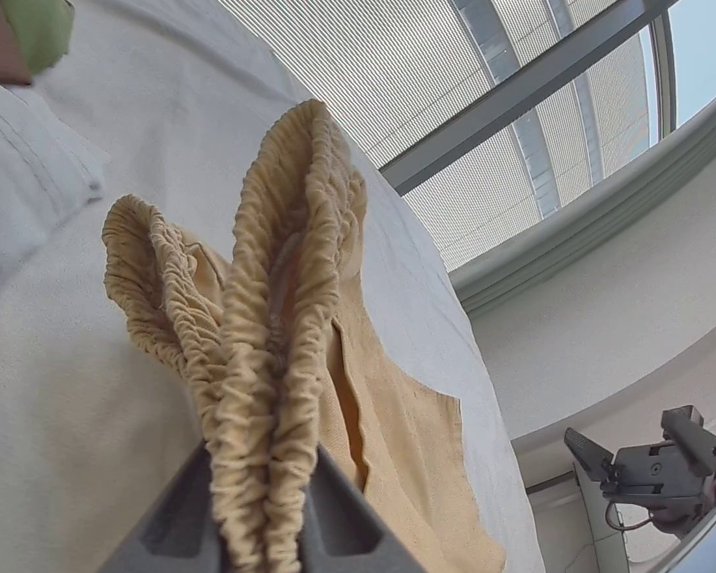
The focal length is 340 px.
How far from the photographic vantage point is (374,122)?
1.283m

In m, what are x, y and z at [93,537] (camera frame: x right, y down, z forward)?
(-0.085, 0.095, 0.081)

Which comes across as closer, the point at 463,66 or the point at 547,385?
the point at 463,66

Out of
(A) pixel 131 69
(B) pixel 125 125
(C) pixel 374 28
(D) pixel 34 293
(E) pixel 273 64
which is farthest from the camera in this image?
(C) pixel 374 28

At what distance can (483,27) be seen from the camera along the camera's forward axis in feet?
3.591

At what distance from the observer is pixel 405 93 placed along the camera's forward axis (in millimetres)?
1221

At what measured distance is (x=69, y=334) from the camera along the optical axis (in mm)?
105

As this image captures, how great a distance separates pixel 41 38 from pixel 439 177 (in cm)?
152.4

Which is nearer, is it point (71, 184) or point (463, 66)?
point (71, 184)

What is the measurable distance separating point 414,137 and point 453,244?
25.28 inches

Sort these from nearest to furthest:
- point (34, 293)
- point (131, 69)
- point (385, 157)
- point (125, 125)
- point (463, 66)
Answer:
point (34, 293) → point (125, 125) → point (131, 69) → point (463, 66) → point (385, 157)

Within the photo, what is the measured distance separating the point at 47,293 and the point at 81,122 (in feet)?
0.411

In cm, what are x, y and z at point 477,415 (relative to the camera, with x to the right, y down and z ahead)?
(25.4, 26.3, 69.5)

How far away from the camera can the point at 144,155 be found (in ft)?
0.616

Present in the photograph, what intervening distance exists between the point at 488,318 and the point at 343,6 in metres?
1.823

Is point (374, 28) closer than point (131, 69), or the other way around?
point (131, 69)

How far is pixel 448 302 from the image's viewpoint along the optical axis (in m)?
1.075

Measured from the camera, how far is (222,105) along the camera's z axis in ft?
1.071

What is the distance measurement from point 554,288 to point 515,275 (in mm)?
315

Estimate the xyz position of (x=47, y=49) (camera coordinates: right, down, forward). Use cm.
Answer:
(-15.5, -12.7, 10.0)

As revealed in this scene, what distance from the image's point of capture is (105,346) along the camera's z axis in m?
0.118

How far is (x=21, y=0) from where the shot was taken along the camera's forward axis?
78 millimetres

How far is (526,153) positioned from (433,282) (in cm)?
97.3
